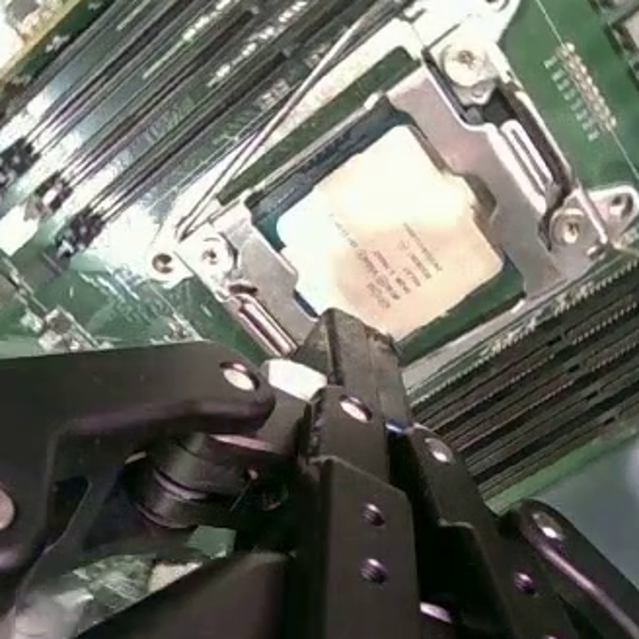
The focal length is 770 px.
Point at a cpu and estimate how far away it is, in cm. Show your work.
Location: (398, 250)
Edge pixels: (310, 300), (468, 185)
Span in pixels = √((468 - 310)² + (300 - 185)²) = 195 px
Physical span ≈ 4.5 cm
Distance = focal length × physical span / span in pixels = 770 × 4.5 / 195 = 17.8 cm
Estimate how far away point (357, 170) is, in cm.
17.2
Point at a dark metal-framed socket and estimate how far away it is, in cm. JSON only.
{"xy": [482, 82], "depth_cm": 16.7}
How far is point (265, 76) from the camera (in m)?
0.167
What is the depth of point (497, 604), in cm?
8.8
